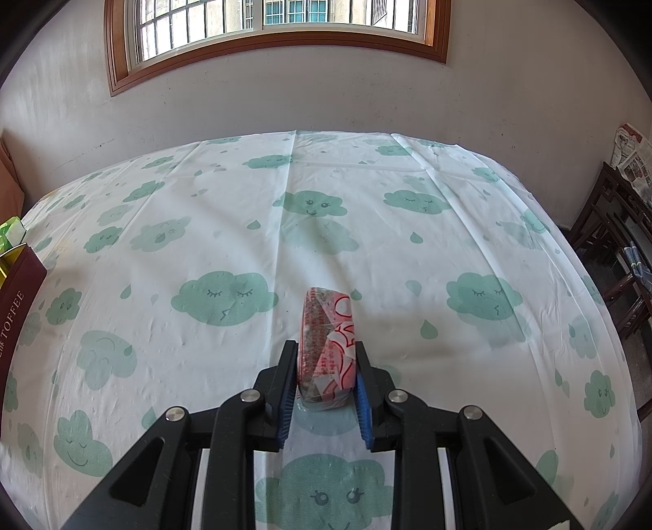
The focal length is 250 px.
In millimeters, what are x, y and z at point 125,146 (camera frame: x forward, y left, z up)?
(856, 1013, 705)

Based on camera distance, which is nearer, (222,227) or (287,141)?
(222,227)

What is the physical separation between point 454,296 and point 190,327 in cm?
17.4

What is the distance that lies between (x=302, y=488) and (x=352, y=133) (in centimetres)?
46.1

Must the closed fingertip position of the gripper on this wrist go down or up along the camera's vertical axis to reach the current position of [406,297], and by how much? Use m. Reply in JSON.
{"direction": "up", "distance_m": 0.027}

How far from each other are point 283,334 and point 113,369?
118mm

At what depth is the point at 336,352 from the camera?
9.8 centimetres

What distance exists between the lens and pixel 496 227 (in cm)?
21.3

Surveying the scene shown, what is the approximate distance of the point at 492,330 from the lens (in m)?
0.14

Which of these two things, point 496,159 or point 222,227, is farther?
point 496,159

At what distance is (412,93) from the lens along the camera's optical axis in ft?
2.51

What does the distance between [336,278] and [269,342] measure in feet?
0.20

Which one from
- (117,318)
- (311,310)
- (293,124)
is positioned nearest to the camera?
(311,310)

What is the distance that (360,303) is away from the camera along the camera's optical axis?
0.496ft

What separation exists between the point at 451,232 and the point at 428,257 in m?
0.05

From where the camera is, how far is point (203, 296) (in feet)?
0.50

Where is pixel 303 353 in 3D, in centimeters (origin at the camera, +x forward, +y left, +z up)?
(9.8, 0.7, -2.9)

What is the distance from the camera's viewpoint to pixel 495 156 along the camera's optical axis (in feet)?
3.02

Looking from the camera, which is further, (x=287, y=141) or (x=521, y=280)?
(x=287, y=141)

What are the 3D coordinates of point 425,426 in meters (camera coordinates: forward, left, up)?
(0.060, -0.031, -0.043)

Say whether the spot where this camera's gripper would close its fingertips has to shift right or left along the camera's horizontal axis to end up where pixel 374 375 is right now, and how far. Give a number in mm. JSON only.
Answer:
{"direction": "right", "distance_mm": 19}

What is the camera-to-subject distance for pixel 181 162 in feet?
1.03

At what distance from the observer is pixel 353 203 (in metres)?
0.22

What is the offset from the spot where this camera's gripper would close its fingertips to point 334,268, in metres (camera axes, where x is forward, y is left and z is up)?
(0.041, -0.008, 0.046)

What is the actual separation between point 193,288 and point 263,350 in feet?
0.23

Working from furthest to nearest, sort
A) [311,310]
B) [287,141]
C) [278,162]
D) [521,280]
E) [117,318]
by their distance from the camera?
[287,141] → [278,162] → [521,280] → [117,318] → [311,310]

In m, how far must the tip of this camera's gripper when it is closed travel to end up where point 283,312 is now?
0.03
